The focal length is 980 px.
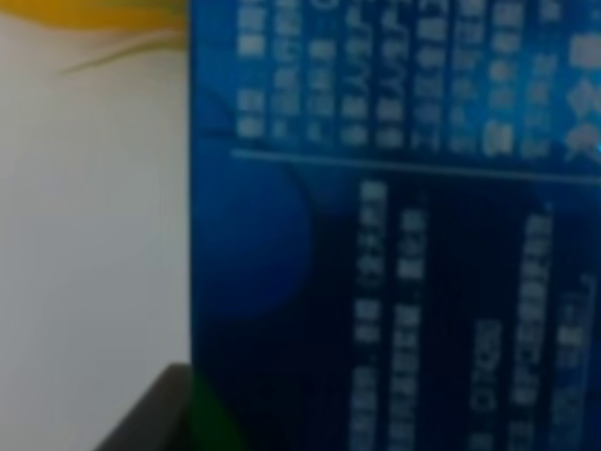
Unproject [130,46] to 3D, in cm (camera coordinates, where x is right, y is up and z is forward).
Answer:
(-5.2, 5.5, 30.5)

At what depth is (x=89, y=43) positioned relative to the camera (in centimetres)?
30.6

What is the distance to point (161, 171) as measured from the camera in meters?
0.301

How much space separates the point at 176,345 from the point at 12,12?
0.113m

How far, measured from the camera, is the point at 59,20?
12.06 inches

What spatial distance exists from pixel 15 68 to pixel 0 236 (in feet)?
0.171

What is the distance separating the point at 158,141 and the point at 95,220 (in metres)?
0.030

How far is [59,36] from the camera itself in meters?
0.308

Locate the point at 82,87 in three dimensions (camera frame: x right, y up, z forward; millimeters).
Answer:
(-66, 42, 306)

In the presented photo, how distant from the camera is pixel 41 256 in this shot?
0.992 feet

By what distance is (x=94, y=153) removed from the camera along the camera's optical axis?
30.4 cm

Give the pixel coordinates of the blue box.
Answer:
[421,140]

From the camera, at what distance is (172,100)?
30.3cm

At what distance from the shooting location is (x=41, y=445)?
0.300 meters
